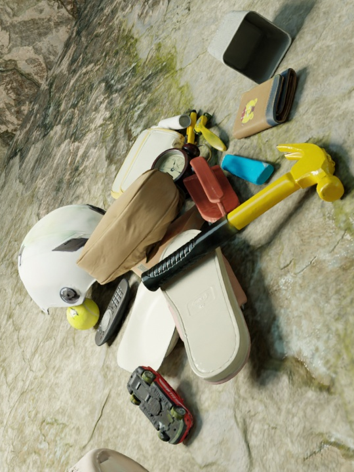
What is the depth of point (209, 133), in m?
1.034
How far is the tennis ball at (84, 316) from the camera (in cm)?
120.2
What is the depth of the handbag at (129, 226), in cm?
96.3
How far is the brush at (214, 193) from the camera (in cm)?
89.5
